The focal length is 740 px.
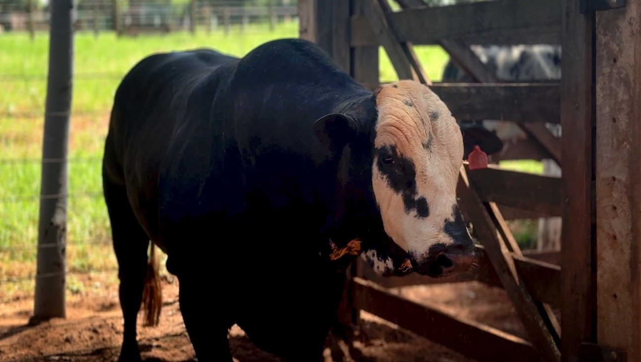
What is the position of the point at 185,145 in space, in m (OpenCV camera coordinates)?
(-0.58, -0.15, 3.17)

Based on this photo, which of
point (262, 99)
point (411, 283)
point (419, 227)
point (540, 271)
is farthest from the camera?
point (411, 283)

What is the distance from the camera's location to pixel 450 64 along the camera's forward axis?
8.19 metres

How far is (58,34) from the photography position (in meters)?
4.91

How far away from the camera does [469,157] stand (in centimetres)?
305

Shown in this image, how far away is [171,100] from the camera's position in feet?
12.2

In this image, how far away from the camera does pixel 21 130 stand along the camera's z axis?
922 cm

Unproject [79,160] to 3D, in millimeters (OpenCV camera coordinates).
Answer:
(-2637, -224, 8046)

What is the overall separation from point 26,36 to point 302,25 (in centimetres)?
1463

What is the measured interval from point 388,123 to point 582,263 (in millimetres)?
1395

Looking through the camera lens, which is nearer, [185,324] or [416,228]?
[416,228]

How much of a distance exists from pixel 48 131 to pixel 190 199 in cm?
236

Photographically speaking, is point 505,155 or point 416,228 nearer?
point 416,228

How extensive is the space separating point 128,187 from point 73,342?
4.40 ft

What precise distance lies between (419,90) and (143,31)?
1625 cm

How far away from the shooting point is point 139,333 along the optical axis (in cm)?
485

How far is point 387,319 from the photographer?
4.66m

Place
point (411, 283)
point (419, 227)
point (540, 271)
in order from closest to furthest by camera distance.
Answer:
point (419, 227) < point (540, 271) < point (411, 283)

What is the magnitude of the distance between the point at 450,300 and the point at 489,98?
3.06 m

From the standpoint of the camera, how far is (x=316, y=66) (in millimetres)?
3105

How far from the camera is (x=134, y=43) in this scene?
15.2 metres

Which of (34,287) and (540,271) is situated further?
(34,287)

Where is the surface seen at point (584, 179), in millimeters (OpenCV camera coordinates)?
(1191, -7, 3333)
